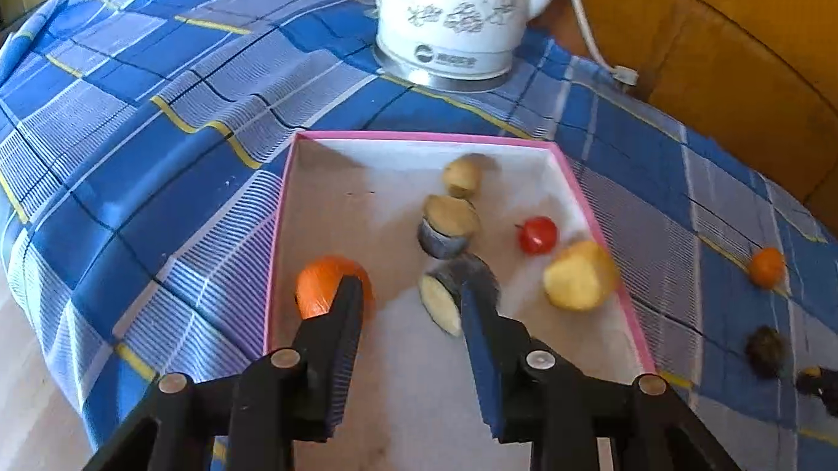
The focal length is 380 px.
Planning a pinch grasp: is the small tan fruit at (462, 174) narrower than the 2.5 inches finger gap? Yes.
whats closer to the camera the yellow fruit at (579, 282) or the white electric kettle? The yellow fruit.
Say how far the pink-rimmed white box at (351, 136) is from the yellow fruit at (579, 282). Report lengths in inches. Approximately 6.6 inches.
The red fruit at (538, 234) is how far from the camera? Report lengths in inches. Approximately 8.7 inches.
